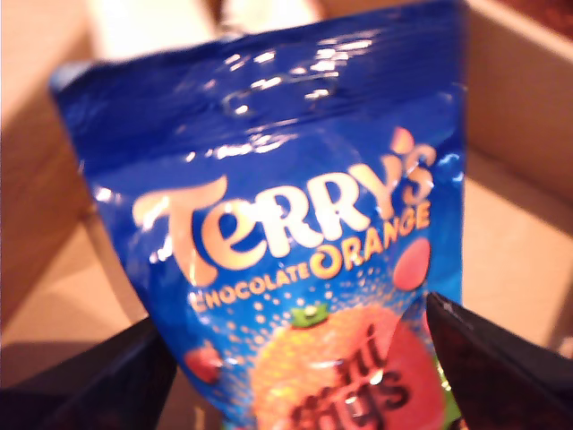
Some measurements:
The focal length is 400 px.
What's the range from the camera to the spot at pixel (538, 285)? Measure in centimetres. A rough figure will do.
Looks like 17 cm.
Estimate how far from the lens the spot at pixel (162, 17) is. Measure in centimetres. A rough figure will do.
13 cm from the camera.
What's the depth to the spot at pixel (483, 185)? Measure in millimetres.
About 180 mm.
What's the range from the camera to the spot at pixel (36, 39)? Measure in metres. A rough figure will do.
About 0.11 m.
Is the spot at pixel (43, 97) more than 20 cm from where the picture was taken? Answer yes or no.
No
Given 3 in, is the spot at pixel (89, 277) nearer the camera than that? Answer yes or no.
No
